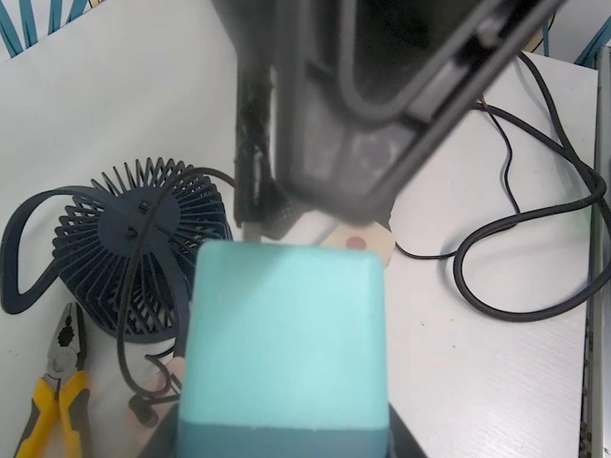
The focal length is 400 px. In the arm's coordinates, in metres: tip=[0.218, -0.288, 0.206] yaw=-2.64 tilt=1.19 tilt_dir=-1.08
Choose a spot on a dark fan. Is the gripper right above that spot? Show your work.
Dark fan: pixel (104, 216)
Going straight down, the gripper lands at: (278, 416)
Offset right in the image ≈ -0.127 m
Offset up in the image ≈ 0.160 m
Image right, in the arm's axes = (cos(yaw), sin(yaw)) = (cos(-2.64), sin(-2.64)) = (-0.877, -0.481)
Image up, in the arm's axes = (-sin(yaw), cos(yaw)) = (0.481, -0.877)
Move = offset right × image right + offset up × image up = -0.127 × (-0.877, -0.481) + 0.160 × (0.481, -0.877) = (0.188, -0.079) m
New position = tip + move = (0.218, -0.288) + (0.188, -0.079) = (0.406, -0.367) m
Distance to move = √(0.188² + (-0.079)²) = 0.204 m
Lined up (within 0.02 m)? 0.204 ≥ 0.02, so no
